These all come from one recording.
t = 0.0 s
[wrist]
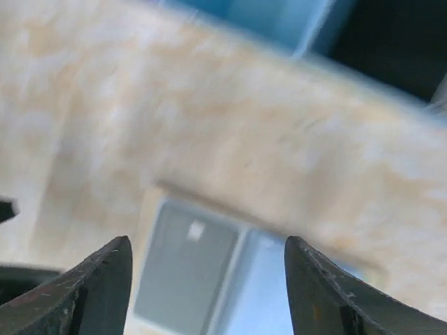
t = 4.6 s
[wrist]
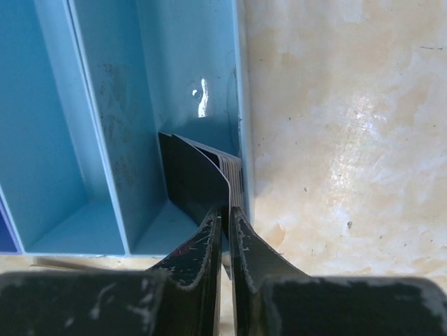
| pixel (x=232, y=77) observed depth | 202 millimeters |
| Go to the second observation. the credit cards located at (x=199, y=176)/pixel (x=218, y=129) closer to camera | the credit cards located at (x=199, y=176) |
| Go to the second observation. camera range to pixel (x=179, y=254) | 87 millimeters |
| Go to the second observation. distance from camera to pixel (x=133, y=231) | 181 millimeters |
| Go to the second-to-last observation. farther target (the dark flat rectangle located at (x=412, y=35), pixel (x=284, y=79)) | pixel (x=284, y=79) |
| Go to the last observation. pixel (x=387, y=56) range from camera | 182 millimeters |
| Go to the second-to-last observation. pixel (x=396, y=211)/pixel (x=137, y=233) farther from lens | pixel (x=137, y=233) |
